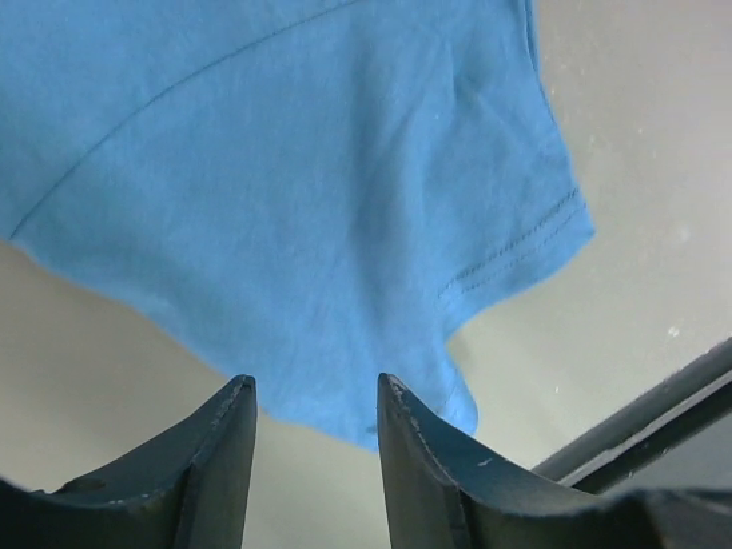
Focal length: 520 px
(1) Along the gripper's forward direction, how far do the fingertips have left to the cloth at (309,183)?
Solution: About 80 mm along the axis.
